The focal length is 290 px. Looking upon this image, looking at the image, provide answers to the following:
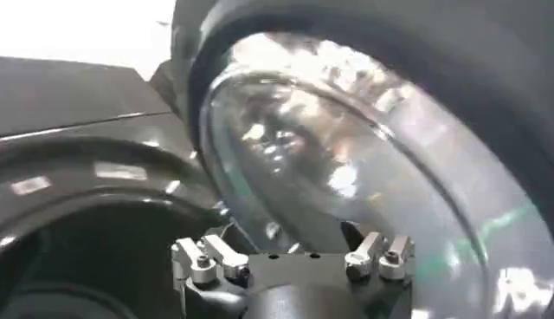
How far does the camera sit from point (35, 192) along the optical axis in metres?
0.334

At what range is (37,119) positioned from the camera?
365mm

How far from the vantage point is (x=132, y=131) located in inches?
18.59

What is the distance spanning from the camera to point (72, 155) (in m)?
0.384

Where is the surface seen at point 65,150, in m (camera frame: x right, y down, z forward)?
(-0.280, -0.012, 0.378)

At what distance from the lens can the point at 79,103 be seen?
0.424 meters

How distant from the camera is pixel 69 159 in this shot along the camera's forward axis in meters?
0.380

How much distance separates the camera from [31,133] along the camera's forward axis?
35.0 cm

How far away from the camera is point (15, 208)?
12.29 inches

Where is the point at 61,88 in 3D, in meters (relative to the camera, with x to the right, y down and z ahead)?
(-0.314, -0.104, 0.417)

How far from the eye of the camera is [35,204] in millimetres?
329

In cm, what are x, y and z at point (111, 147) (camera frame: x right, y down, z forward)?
(-24.6, -1.8, 42.7)
